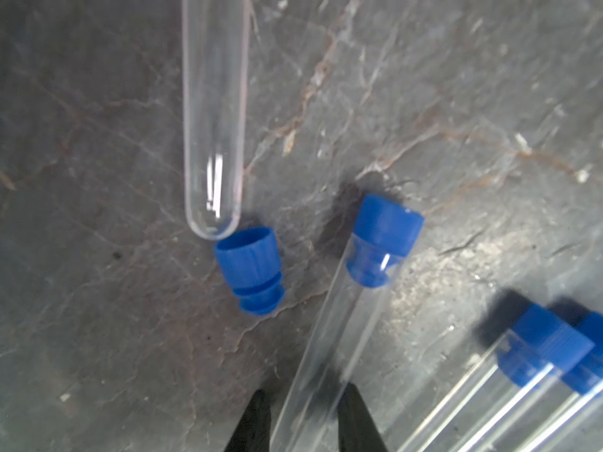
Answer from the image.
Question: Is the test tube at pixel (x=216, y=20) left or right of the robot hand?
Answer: left

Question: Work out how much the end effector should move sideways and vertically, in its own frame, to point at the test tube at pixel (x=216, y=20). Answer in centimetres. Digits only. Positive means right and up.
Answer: [-2.0, 10.3]

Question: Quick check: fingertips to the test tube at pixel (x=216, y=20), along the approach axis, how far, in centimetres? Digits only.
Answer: 2.1

